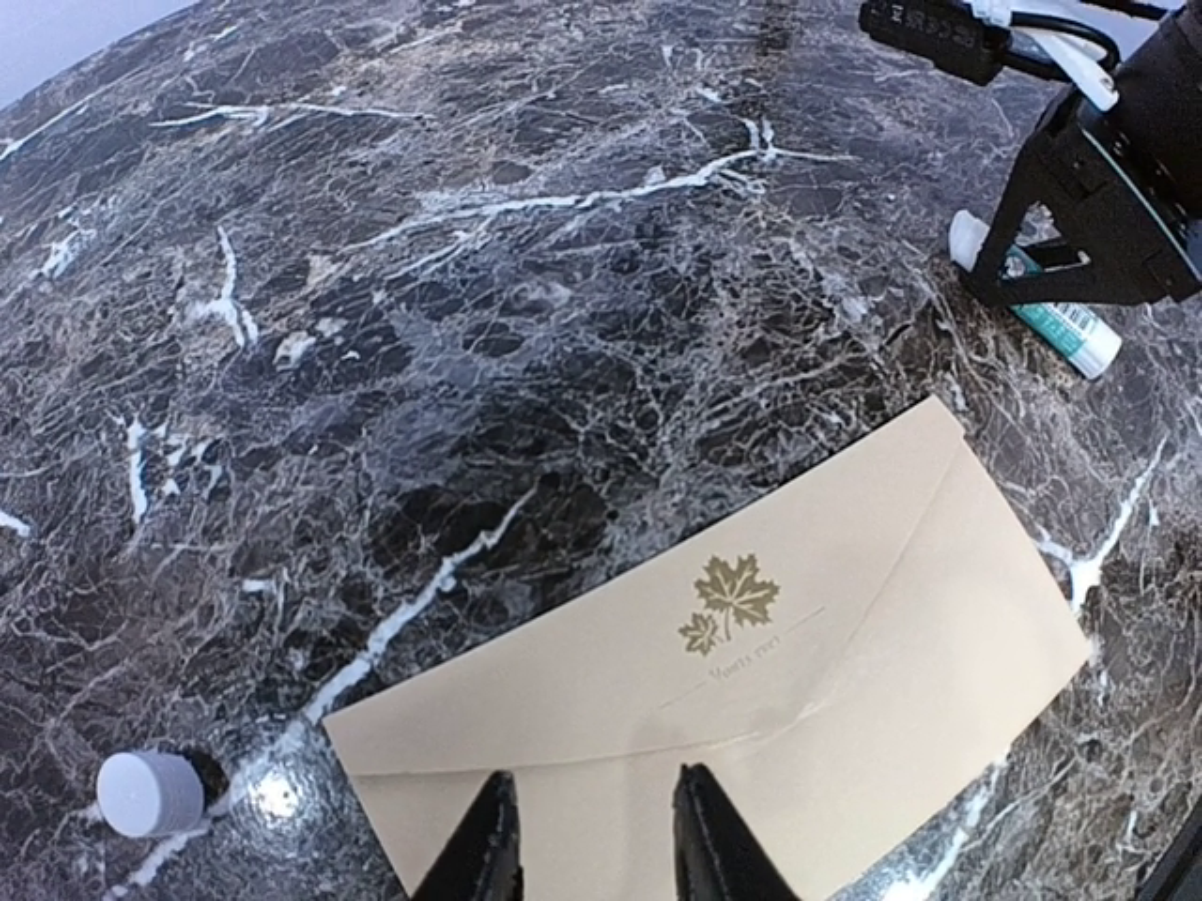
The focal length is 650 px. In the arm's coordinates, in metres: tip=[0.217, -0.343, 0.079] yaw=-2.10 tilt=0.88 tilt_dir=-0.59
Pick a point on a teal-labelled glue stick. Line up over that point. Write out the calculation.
Teal-labelled glue stick: at (1075, 329)
Going straight down, the gripper lands at: (580, 778)
Gap right in the image ≈ 0.202 m
Gap up in the image ≈ 0.142 m
Image right, in the arm's axes = (cos(yaw), sin(yaw)) = (cos(-2.10), sin(-2.10)) = (-0.505, -0.863)
Image up, in the arm's axes = (-sin(yaw), cos(yaw)) = (0.863, -0.505)
Move = gap right · image right + gap up · image up = 0.202 · (-0.505, -0.863) + 0.142 · (0.863, -0.505) = (0.021, -0.246) m
Goal = tip + move = (0.217, -0.343) + (0.021, -0.246) = (0.238, -0.589) m
Length of the move = √(0.021² + (-0.246)²) = 0.247 m
Lined up before the move (within 0.02 m)? 0.247 ≥ 0.02, so no
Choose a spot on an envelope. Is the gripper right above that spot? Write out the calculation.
Envelope: at (853, 642)
Going straight down, the gripper lands at: (580, 778)
Gap right in the image ≈ 0.078 m
Gap up in the image ≈ 0.033 m
Image right, in the arm's axes = (cos(yaw), sin(yaw)) = (cos(-2.10), sin(-2.10)) = (-0.505, -0.863)
Image up, in the arm's axes = (-sin(yaw), cos(yaw)) = (0.863, -0.505)
Move = gap right · image right + gap up · image up = 0.078 · (-0.505, -0.863) + 0.033 · (0.863, -0.505) = (-0.011, -0.084) m
Goal = tip + move = (0.217, -0.343) + (-0.011, -0.084) = (0.206, -0.427) m
Length of the move = √((-0.011)² + (-0.084)²) = 0.085 m
Lined up (within 0.02 m)? 0.085 ≥ 0.02, so no
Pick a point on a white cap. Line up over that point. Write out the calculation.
White cap: at (147, 789)
Going straight down, the gripper lands at: (580, 778)
Gap right in the image ≈ -0.111 m
Gap up in the image ≈ -0.014 m
Image right, in the arm's axes = (cos(yaw), sin(yaw)) = (cos(-2.10), sin(-2.10)) = (-0.505, -0.863)
Image up, in the arm's axes = (-sin(yaw), cos(yaw)) = (0.863, -0.505)
Move = gap right · image right + gap up · image up = -0.111 · (-0.505, -0.863) + (-0.014) · (0.863, -0.505) = (0.044, 0.103) m
Goal = tip + move = (0.217, -0.343) + (0.044, 0.103) = (0.261, -0.240) m
Length of the move = √(0.044² + 0.103²) = 0.112 m
Lined up before the move (within 0.02 m)? 0.112 ≥ 0.02, so no
